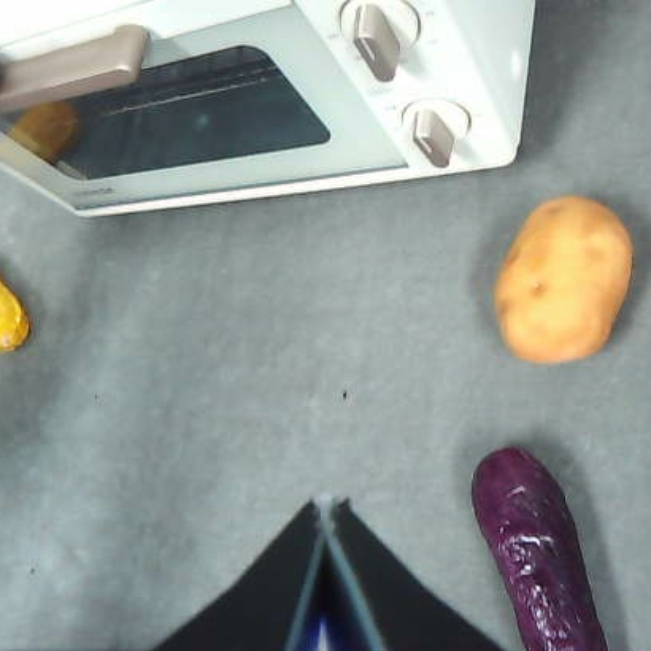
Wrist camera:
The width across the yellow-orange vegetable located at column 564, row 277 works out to 6 centimetres.
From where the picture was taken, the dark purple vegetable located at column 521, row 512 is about 34 centimetres away.
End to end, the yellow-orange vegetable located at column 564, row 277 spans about 9 centimetres.
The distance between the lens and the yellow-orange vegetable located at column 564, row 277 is 36 centimetres.
